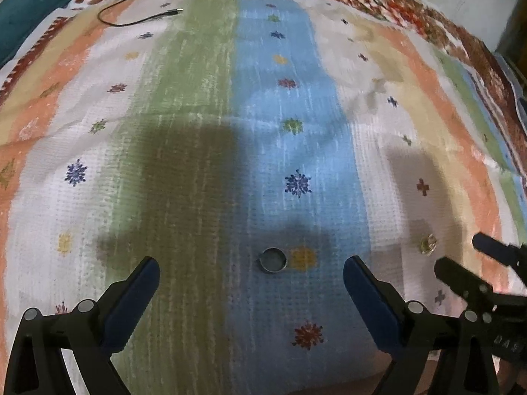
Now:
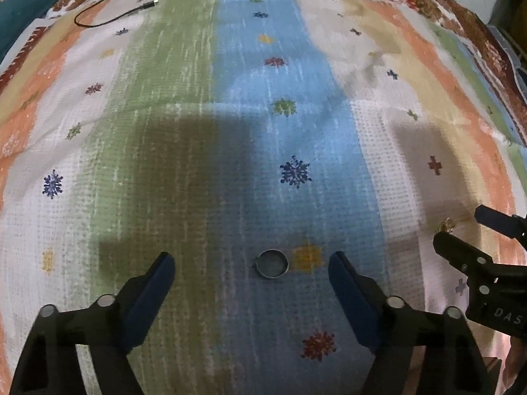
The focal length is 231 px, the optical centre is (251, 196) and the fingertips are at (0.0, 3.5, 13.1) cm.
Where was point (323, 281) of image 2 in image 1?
[315, 280]
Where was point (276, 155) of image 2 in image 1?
[282, 167]
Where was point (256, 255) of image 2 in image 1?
[259, 252]
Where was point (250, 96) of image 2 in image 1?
[263, 113]
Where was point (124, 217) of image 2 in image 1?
[145, 209]
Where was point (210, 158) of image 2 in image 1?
[226, 165]
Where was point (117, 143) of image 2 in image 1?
[142, 143]
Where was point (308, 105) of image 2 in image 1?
[313, 126]
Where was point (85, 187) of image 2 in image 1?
[109, 179]
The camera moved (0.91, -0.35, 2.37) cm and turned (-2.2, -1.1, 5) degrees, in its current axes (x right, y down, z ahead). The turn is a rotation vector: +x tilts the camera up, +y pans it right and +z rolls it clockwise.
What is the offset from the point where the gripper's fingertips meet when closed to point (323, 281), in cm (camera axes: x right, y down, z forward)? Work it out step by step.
Same point in image 1: (315, 280)
Lens distortion: too large to triangulate
Depth: about 13.1 cm
Right of the camera: about 4.5 cm
Down from the camera: about 5.3 cm
Offset = (right, down, depth) - fingertips = (4.5, 5.3, 13.1) - (0.0, 3.5, 13.1) = (4.5, 1.8, 0.0) cm
Would the fingertips close on that exact spot? maybe
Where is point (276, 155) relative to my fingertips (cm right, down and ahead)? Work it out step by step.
Same point in image 1: (282, 167)
Lens distortion: small
Without the rotation = (282, 167) rotated by (2.2, 1.1, -5) degrees = (284, 155)
Disparity in x = 284 - 276 = 8 px, too small to triangulate
Depth: about 15.8 cm
Right of the camera = (x - centre x) * depth / focal length = (276 - 251) * 15.8 / 231 = 1.7 cm
Down from the camera = (y - centre y) * depth / focal length = (155 - 196) * 15.8 / 231 = -2.8 cm
Offset = (right, down, depth) - fingertips = (1.7, -2.8, 15.8) - (0.0, 3.5, 13.1) = (1.7, -6.3, 2.7) cm
Would the fingertips close on that exact spot? no
